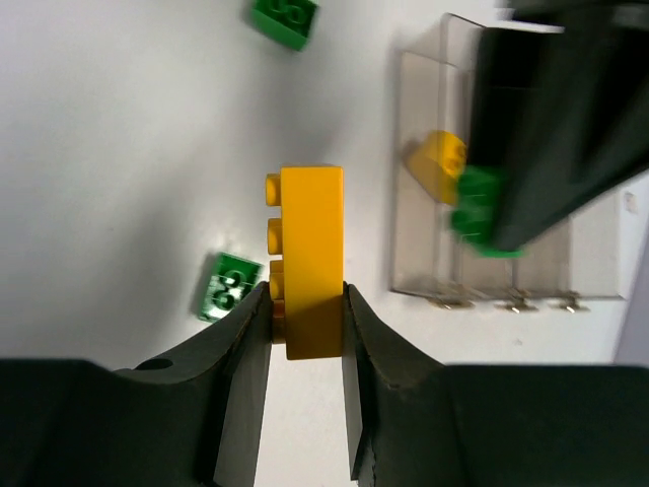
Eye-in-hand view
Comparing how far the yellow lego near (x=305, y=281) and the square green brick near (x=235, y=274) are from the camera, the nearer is the yellow lego.
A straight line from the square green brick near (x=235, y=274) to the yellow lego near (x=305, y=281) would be 160 mm long.
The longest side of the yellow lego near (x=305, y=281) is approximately 63 mm.
